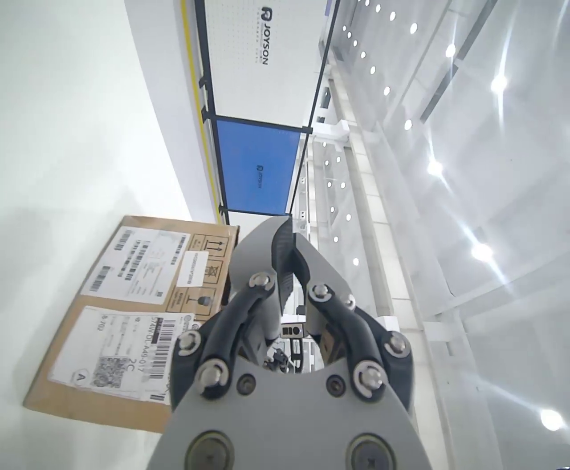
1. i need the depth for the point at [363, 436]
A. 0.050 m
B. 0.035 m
A
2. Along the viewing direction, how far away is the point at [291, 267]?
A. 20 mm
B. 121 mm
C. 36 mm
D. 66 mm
B
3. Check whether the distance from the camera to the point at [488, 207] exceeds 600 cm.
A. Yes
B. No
B
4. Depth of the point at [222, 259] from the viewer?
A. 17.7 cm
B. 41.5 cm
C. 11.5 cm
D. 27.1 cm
D
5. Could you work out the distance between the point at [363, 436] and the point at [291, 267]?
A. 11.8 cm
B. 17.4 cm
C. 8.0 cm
C
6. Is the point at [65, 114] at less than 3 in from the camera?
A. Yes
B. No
B
